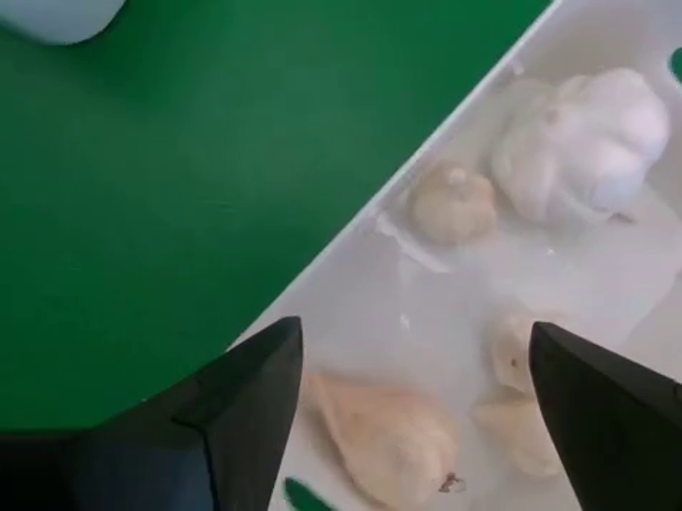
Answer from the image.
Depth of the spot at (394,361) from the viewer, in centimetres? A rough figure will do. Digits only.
20
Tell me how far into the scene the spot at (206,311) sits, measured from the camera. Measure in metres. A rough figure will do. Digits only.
0.20
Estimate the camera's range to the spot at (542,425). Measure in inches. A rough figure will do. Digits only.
7
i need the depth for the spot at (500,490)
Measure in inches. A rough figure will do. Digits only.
8
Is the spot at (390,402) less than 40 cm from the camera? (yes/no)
Yes.
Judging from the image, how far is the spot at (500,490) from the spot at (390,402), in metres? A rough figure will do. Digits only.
0.07
